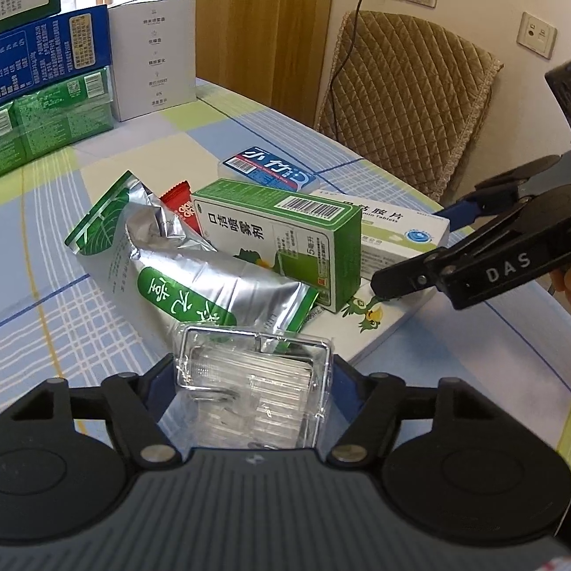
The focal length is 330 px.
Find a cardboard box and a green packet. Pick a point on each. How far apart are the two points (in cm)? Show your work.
Cardboard box: pixel (305, 238), depth ~ 16.5 cm
Green packet: pixel (162, 274), depth ~ 17.8 cm
Offset across the image ~ 8.0 cm
Depth offset = 17.8 - 16.5 = 1.3 cm
Total distance = sqrt(offset across the image**2 + depth offset**2) = sqrt(8.0**2 + 1.3**2) = 8.1 cm
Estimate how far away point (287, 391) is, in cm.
13.2
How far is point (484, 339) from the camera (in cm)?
20.4
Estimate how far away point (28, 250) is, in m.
0.24
